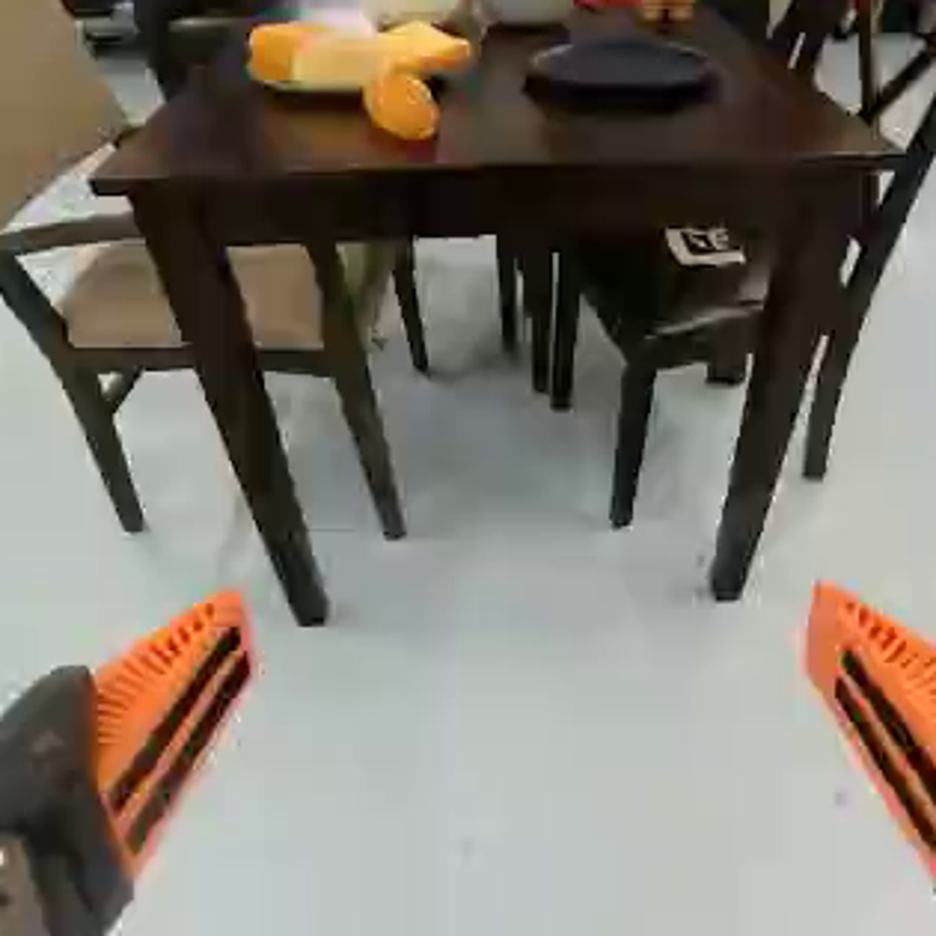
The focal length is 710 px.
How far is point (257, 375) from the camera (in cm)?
85.7
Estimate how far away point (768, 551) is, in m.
1.279
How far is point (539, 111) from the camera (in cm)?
81.2
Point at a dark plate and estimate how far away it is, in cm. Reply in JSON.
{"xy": [616, 66], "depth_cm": 92.6}
